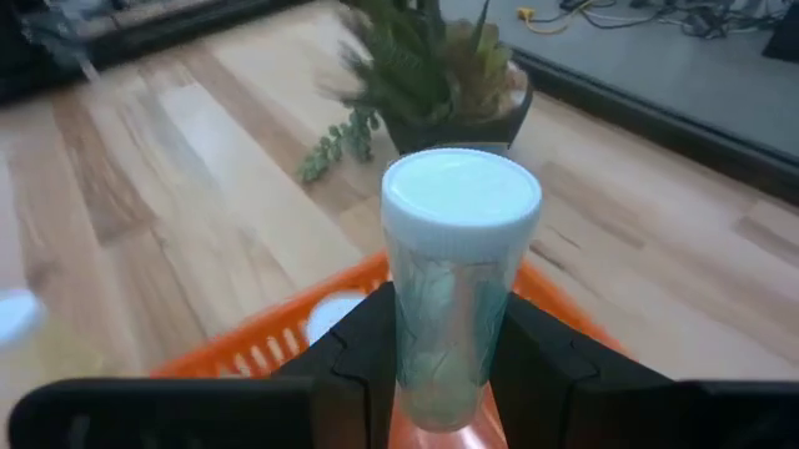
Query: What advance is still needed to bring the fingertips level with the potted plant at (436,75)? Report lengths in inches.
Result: 5.6 in
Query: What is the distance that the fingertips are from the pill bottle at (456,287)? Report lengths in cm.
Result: 3.4 cm
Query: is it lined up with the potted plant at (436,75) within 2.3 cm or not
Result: no
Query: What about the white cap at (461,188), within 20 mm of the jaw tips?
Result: no
